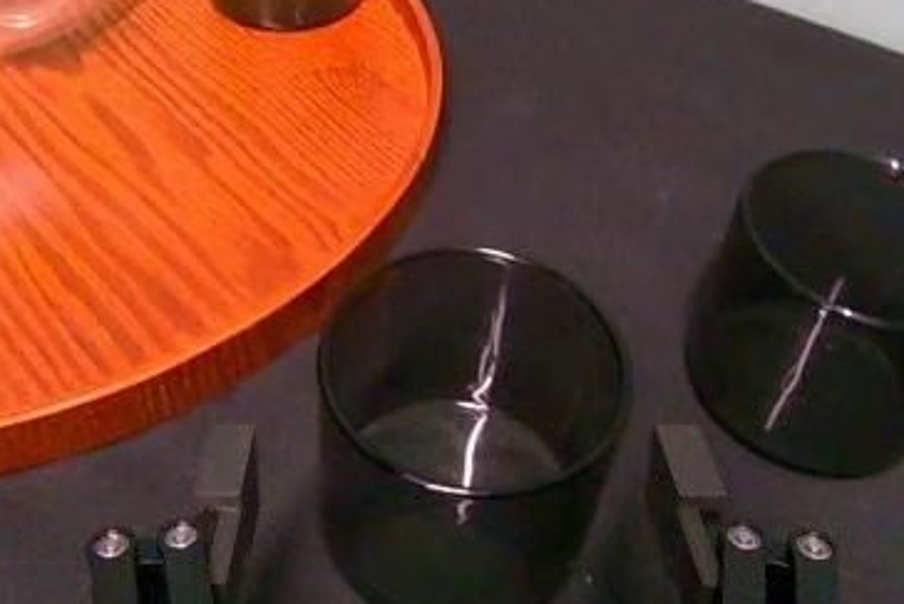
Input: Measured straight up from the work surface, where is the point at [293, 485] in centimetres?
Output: ~0.0 cm
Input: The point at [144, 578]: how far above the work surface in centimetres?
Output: ~8.3 cm
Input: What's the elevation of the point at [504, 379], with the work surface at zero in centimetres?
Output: ~1.7 cm
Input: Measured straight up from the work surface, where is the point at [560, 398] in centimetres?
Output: ~2.3 cm
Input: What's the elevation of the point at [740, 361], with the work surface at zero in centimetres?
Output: ~2.4 cm
